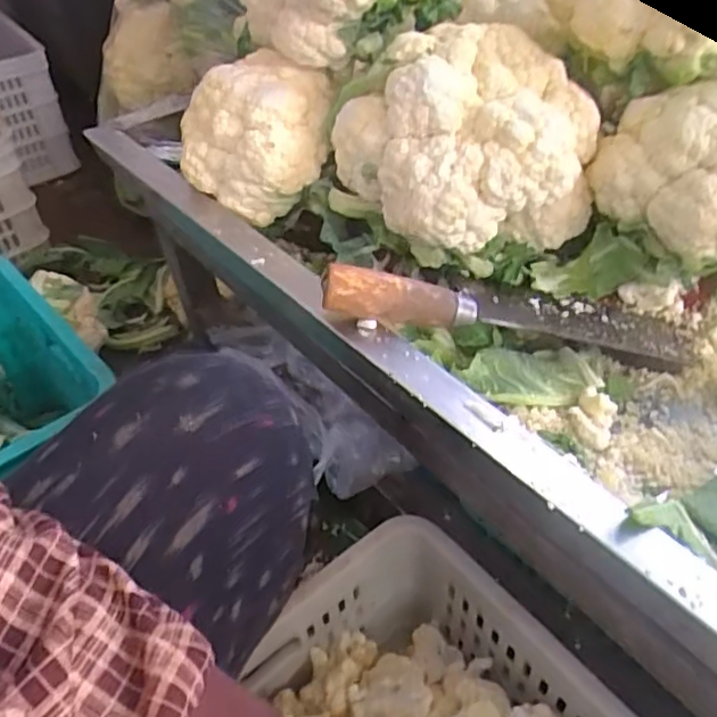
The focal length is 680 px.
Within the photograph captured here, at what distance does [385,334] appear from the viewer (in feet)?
1.437

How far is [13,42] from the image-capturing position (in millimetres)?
1685

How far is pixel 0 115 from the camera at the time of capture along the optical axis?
138.1 cm

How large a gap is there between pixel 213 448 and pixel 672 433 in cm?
30.4

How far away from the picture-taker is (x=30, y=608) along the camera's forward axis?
277 millimetres

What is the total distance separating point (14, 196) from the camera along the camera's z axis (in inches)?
46.62

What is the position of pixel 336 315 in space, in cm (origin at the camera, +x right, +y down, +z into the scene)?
(-1.5, -2.8, 44.4)

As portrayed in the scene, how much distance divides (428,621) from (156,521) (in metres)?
0.265

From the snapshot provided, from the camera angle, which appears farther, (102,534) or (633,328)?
(633,328)

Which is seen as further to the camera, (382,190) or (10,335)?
(10,335)

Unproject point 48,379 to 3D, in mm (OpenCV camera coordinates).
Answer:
(-449, 30, 983)

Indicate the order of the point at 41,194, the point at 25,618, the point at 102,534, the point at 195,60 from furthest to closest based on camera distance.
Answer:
the point at 41,194, the point at 195,60, the point at 102,534, the point at 25,618

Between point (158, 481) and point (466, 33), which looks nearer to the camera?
point (158, 481)

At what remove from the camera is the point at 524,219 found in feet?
1.583

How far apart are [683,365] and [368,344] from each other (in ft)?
0.763

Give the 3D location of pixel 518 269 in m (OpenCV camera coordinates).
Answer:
(0.122, -0.068, 0.517)

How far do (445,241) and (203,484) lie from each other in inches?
9.89

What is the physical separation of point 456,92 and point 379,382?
20.1cm

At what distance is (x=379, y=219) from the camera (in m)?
0.492

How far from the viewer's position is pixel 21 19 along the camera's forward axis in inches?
65.39

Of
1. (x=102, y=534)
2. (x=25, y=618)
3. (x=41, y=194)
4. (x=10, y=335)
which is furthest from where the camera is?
(x=41, y=194)

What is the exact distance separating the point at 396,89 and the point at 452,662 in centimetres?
41.7

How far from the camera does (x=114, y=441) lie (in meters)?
0.355
